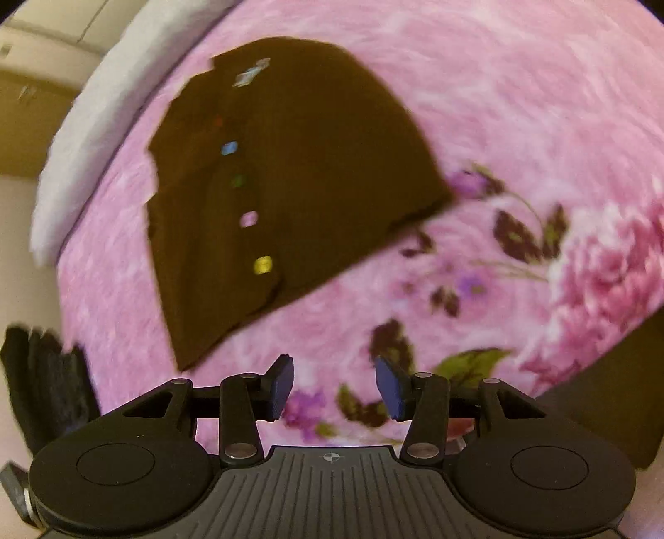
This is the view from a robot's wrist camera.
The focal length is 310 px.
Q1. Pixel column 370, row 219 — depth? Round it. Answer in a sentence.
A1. From the viewpoint of this photo, pixel column 370, row 219 is 26 cm away.

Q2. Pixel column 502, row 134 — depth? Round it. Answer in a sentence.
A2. From the viewpoint of this photo, pixel column 502, row 134 is 21 cm away.

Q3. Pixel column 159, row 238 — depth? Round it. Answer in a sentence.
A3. From the viewpoint of this photo, pixel column 159, row 238 is 41 cm away.

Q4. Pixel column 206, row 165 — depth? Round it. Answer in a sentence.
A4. From the viewpoint of this photo, pixel column 206, row 165 is 36 cm away.

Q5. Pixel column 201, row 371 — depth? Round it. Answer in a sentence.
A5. From the viewpoint of this photo, pixel column 201, row 371 is 36 cm away.

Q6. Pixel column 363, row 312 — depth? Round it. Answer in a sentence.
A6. From the viewpoint of this photo, pixel column 363, row 312 is 26 cm away.

